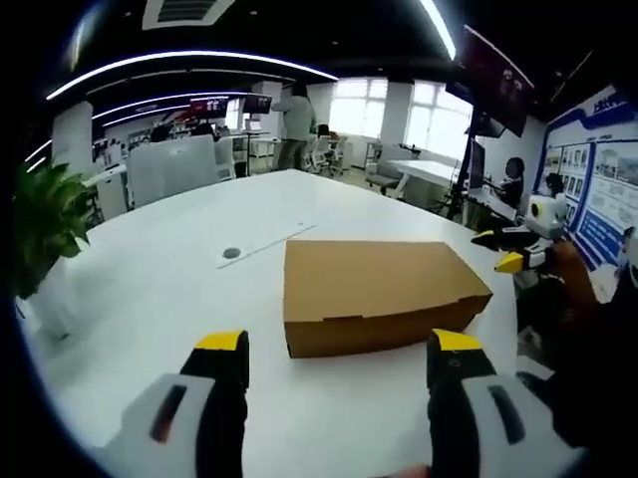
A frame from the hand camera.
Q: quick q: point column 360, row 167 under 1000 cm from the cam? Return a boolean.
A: True
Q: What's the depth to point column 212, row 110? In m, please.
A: 2.353 m.
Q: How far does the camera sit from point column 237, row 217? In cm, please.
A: 57.5 cm.
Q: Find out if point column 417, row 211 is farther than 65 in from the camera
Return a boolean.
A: False
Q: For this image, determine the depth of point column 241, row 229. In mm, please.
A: 517 mm.
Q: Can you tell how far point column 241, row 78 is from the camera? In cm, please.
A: 412.5 cm.
